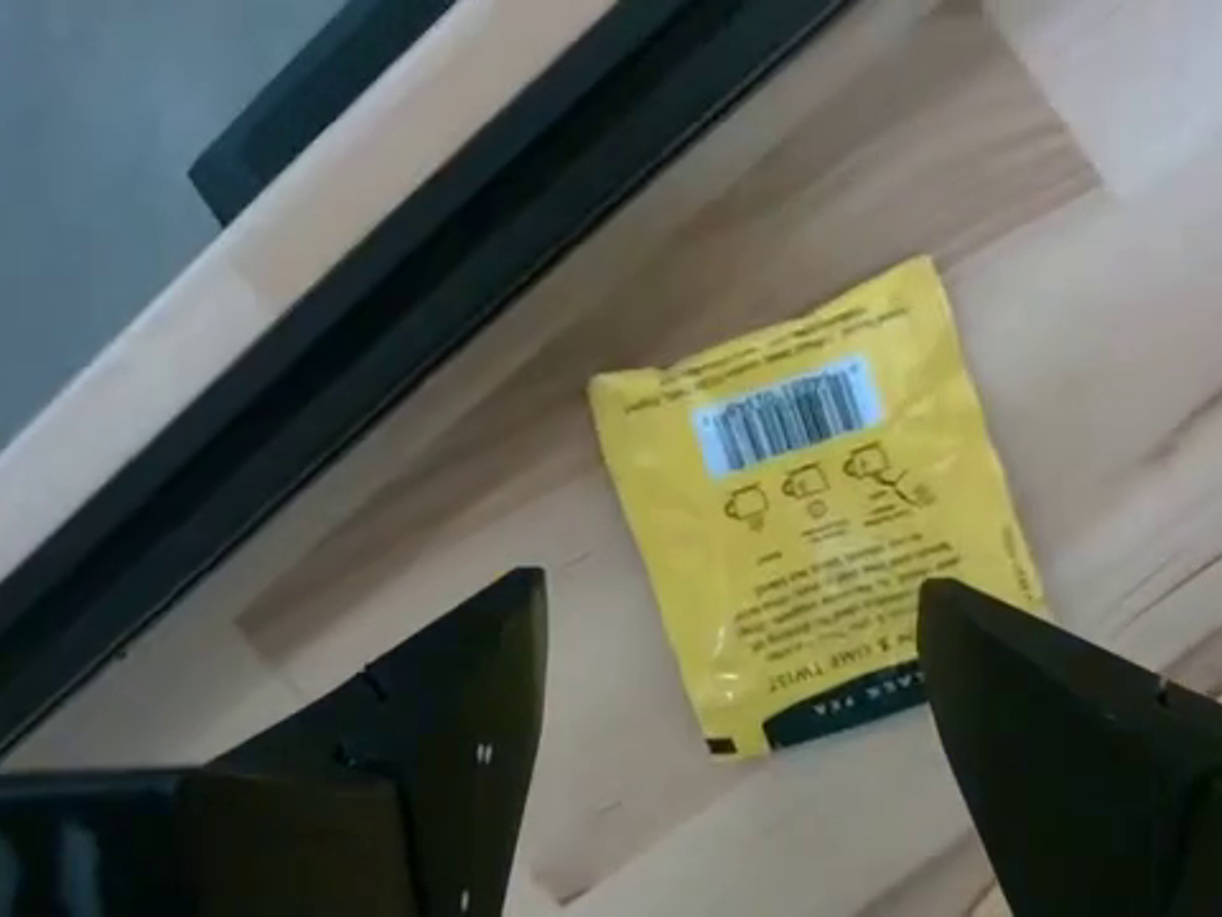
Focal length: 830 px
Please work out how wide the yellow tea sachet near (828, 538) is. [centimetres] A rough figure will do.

6 centimetres

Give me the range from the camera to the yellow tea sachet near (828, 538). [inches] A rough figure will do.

6 inches

